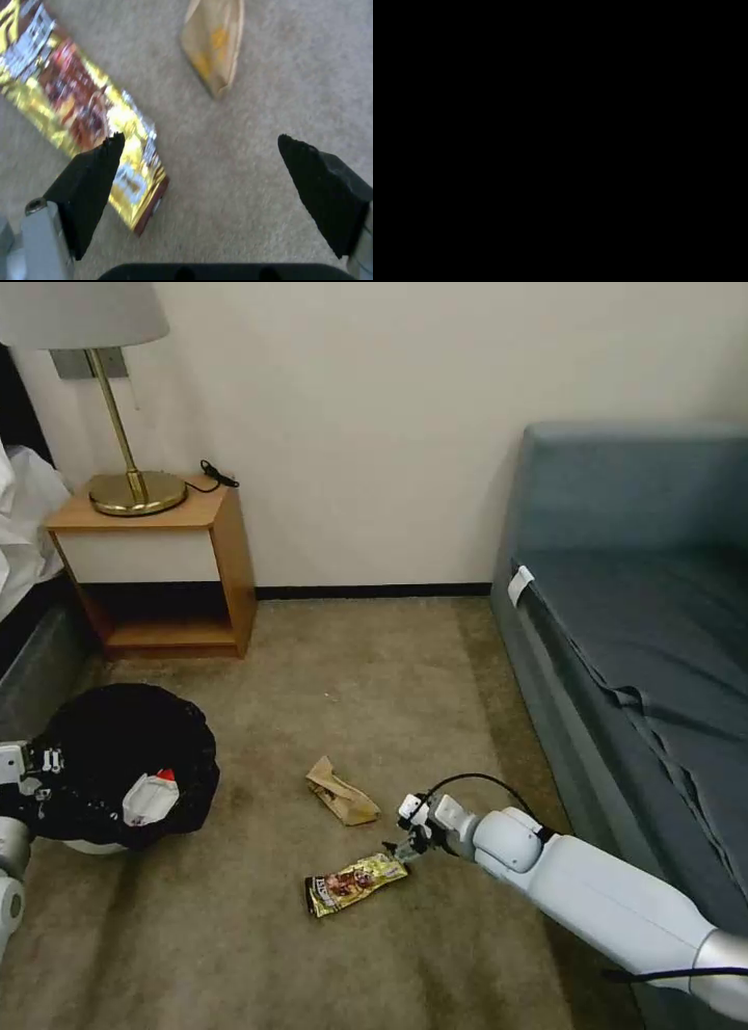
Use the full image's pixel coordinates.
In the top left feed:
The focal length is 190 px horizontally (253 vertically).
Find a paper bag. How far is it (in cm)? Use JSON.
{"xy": [214, 43], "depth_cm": 19.1}
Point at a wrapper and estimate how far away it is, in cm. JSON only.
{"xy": [74, 92], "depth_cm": 18.1}
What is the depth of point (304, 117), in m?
0.256
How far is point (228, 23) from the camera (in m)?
0.186
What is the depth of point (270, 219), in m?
0.213
